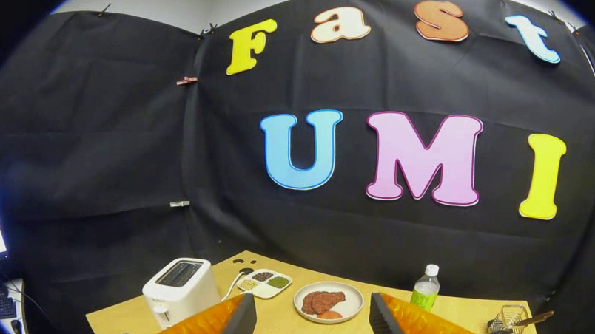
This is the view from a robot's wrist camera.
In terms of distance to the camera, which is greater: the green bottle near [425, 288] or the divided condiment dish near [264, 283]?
The divided condiment dish
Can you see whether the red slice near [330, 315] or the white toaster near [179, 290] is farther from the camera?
The red slice
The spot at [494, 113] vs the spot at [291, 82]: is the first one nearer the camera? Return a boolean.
True
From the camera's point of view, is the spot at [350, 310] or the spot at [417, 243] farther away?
The spot at [417, 243]
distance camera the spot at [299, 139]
864 mm
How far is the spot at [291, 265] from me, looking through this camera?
865 mm
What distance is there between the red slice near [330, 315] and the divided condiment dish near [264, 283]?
269 mm
